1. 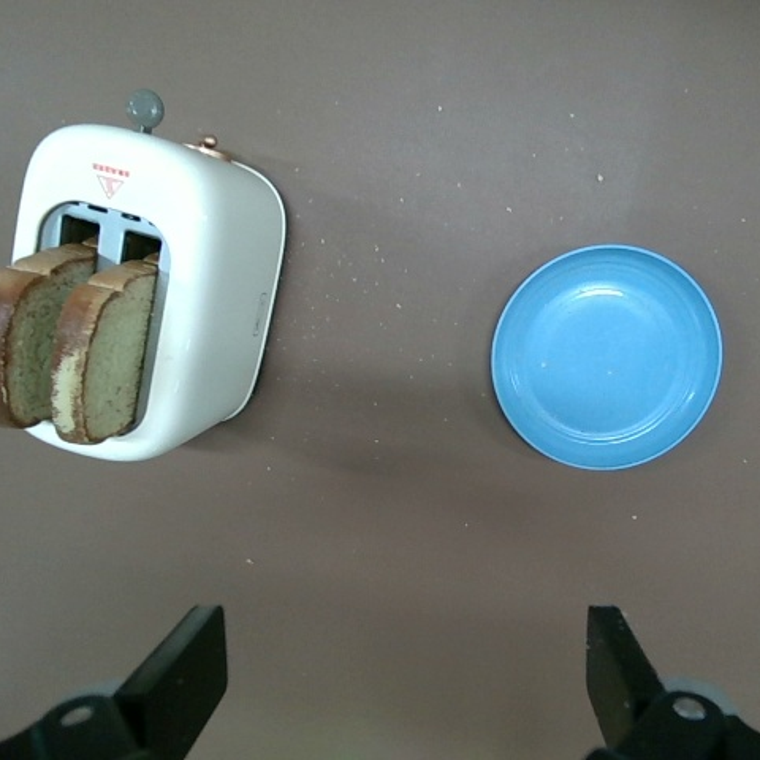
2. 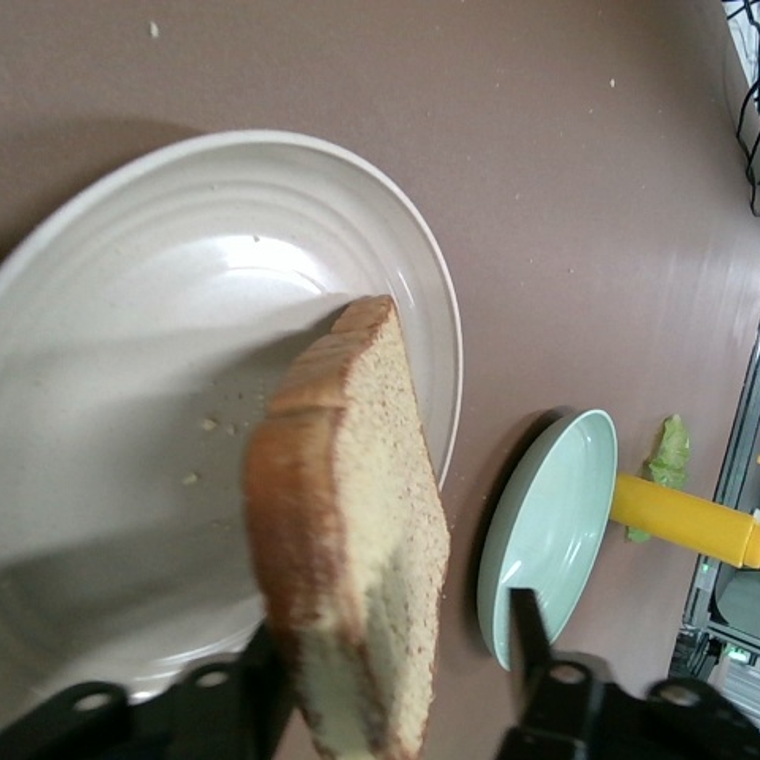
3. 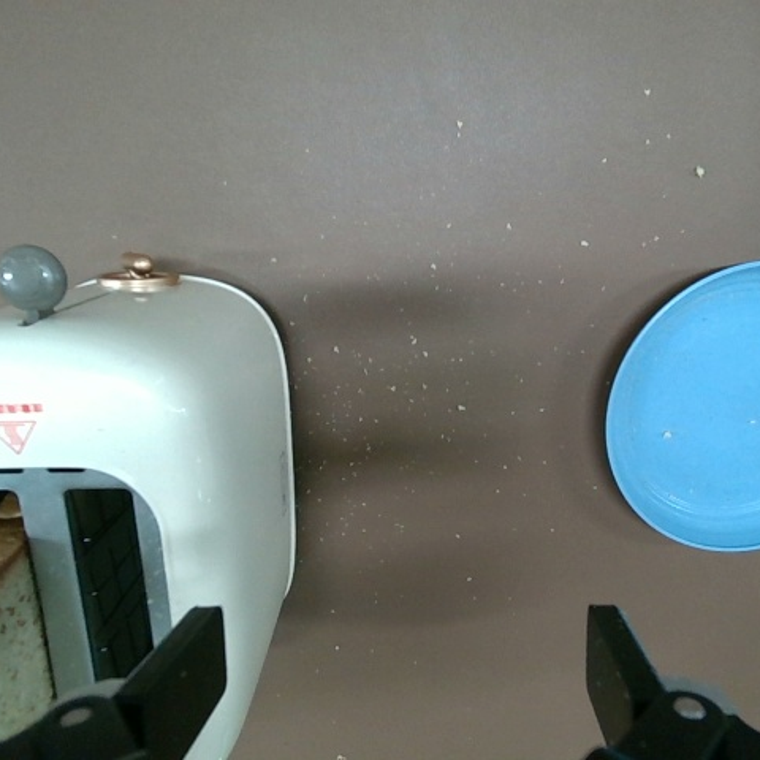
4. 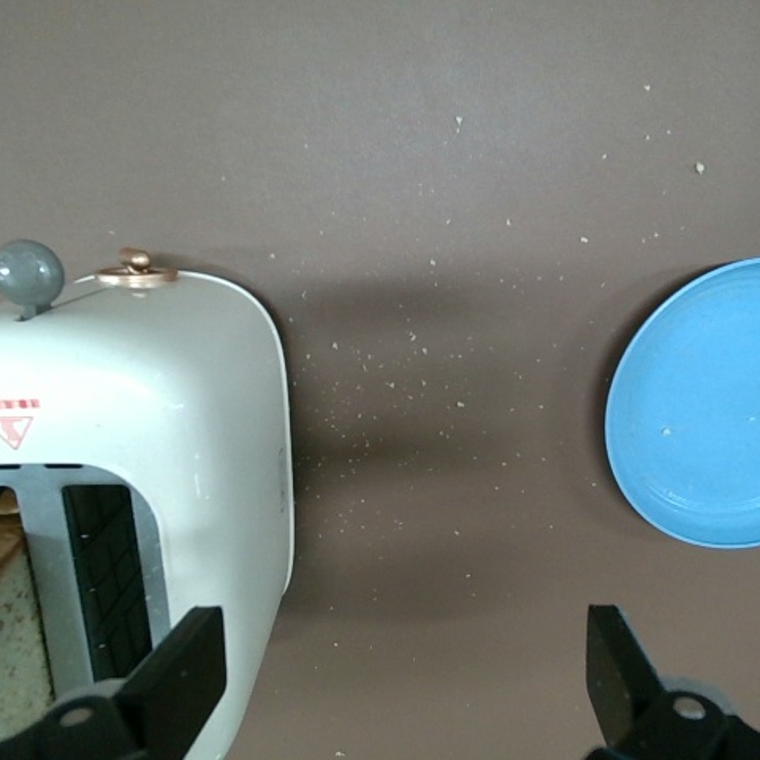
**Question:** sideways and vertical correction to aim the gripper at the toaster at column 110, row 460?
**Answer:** Shift it 11.2 cm left and 3.0 cm up.

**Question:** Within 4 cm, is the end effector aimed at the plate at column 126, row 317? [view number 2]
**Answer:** Nope

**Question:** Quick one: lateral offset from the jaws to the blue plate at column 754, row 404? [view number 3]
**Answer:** Looks like 21.6 cm right.

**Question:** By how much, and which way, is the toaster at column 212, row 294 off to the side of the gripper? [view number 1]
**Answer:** Roughly 14.9 cm left.

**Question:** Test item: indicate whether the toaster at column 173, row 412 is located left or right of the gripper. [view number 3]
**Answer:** Should be left.

